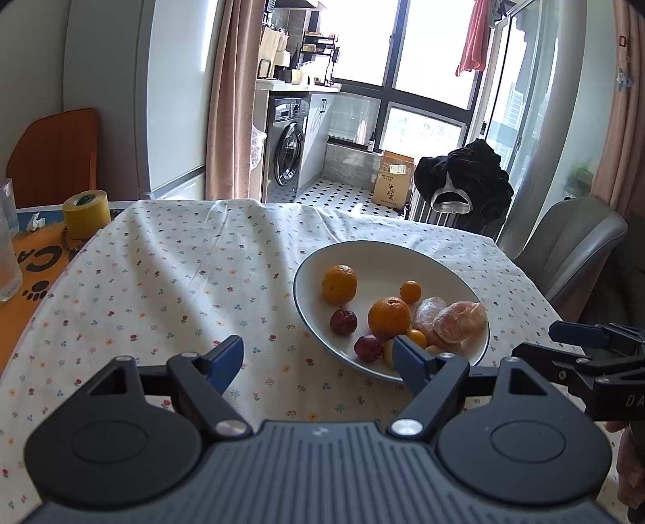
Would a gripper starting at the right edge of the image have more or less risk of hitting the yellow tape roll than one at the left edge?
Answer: less
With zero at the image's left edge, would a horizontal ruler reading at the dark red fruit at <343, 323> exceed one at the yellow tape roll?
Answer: yes
